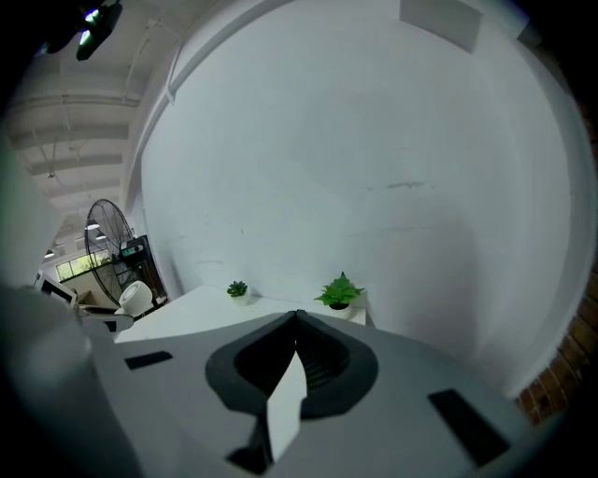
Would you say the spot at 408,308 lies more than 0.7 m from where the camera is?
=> No
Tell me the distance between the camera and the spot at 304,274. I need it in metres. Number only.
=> 0.389
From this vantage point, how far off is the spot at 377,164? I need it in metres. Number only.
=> 0.253
